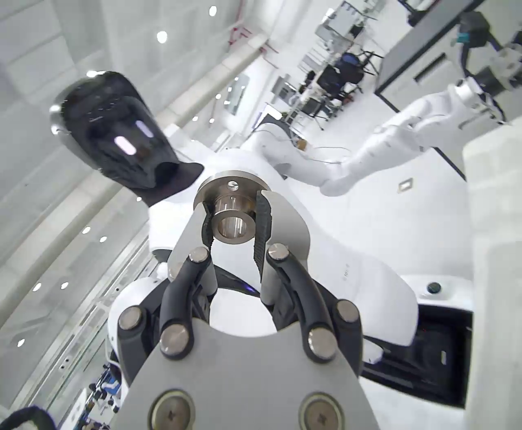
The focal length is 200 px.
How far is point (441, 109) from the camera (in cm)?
38.6
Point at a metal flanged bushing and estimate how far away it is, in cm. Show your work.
Position in the image: (229, 193)
Edge pixels: (217, 239), (239, 170)
Apparent size = sqrt((239 - 217)**2 + (239 - 170)**2) = 72 px
Actual size ~ 4.9 cm
Distance = focal length * actual size / apparent size = 200 * 4.9 / 72 = 13.6 cm
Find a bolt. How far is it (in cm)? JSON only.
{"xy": [129, 318], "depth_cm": 6.9}
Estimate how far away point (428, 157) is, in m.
1.576
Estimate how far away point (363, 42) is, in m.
3.480
